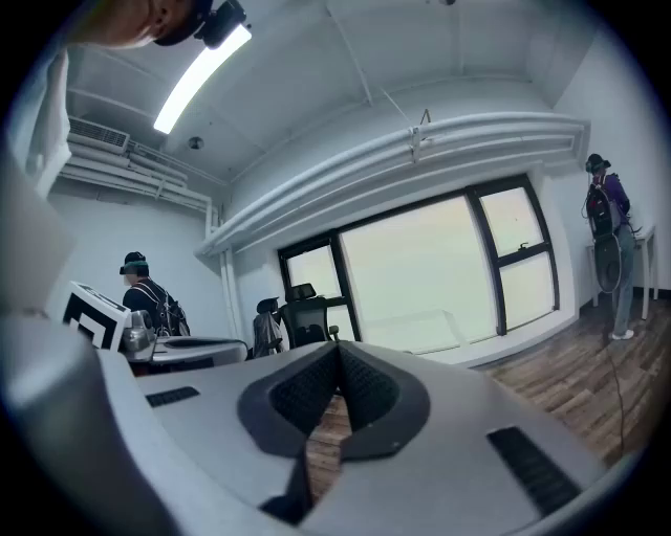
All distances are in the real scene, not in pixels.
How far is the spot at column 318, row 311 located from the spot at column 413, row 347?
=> 122 centimetres
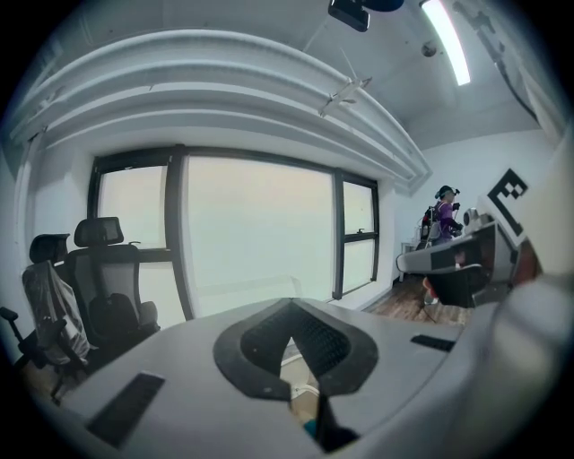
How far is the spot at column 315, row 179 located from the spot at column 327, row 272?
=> 116 centimetres
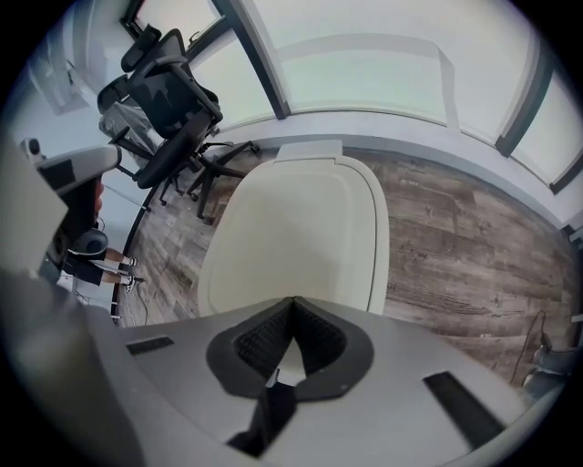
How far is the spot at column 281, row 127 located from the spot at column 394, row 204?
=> 89 centimetres
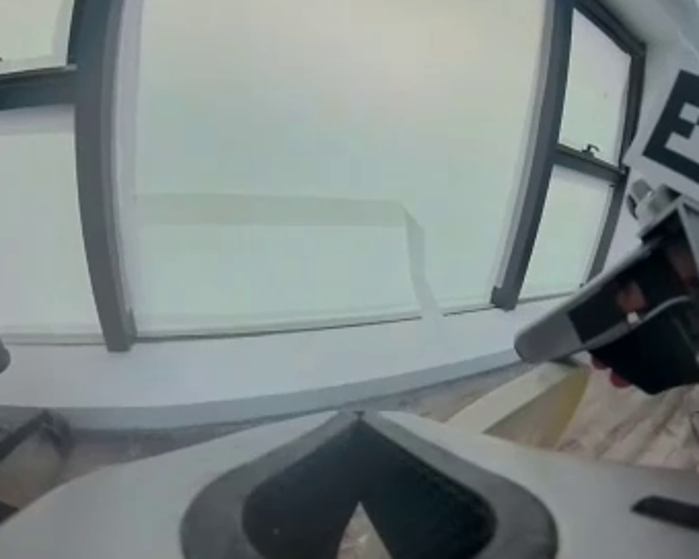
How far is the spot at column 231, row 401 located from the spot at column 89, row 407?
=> 39 centimetres
